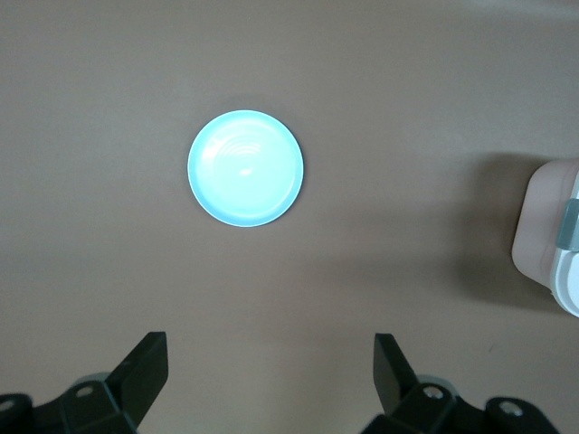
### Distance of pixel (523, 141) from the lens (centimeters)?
In camera coordinates, pixel (523, 141) has a depth of 56.7 cm.

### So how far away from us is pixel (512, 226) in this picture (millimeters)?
In camera coordinates, pixel (512, 226) has a depth of 586 mm.

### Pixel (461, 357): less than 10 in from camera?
Nope.

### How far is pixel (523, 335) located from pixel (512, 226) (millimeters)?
The estimated distance from pixel (512, 226) to pixel (523, 335) is 198 mm.

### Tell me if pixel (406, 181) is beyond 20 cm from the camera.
Yep.

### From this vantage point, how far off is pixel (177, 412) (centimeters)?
Looking through the camera, pixel (177, 412) is about 64.1 cm away.

